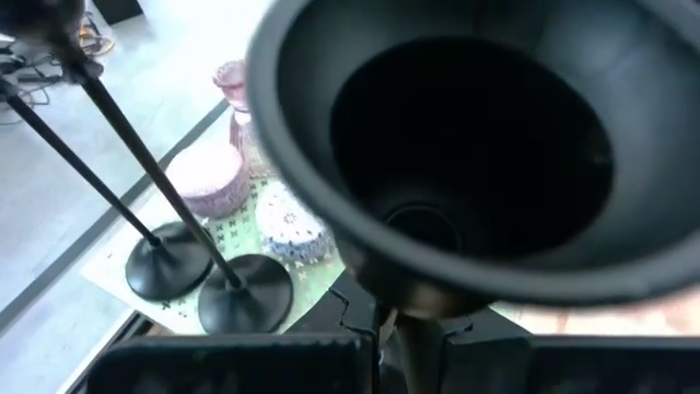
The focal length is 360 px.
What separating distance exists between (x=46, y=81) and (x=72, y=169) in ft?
2.98

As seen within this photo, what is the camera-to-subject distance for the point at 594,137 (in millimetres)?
67

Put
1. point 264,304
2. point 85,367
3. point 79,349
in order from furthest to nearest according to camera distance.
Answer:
point 79,349
point 85,367
point 264,304

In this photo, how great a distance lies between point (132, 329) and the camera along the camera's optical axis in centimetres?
36.6

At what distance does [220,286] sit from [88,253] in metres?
1.57

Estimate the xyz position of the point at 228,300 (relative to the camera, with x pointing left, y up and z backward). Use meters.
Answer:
(0.084, -0.068, -0.237)

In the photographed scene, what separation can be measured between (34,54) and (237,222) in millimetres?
3099

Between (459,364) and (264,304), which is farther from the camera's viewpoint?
(264,304)

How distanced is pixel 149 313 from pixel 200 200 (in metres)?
0.09

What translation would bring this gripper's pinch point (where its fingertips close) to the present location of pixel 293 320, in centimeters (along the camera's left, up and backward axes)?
(5.1, -6.4, -13.5)

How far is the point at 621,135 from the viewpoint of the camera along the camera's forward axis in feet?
0.20

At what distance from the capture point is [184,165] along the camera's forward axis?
28.1cm

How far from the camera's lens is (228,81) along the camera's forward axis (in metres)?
0.27

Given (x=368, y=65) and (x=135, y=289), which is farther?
(x=135, y=289)

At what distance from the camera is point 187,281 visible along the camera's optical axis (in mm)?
257

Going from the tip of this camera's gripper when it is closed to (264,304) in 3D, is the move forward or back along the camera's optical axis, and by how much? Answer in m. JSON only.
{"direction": "forward", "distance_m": 0.127}

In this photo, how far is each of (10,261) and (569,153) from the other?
201.9 centimetres

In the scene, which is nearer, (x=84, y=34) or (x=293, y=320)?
(x=293, y=320)

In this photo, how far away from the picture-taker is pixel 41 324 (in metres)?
1.28

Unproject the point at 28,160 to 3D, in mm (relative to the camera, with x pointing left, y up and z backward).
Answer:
(1662, 199, -1796)

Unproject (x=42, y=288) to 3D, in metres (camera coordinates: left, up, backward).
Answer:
(1.213, -0.347, -1.365)

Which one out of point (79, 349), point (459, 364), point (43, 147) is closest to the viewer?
point (459, 364)

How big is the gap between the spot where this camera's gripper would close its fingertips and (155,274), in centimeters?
21.4

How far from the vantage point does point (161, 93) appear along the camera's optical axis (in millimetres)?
2059

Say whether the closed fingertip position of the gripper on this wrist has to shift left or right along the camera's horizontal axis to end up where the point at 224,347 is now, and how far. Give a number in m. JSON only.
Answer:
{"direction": "left", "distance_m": 0.023}

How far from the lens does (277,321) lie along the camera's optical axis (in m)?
0.24

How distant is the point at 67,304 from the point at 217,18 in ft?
6.85
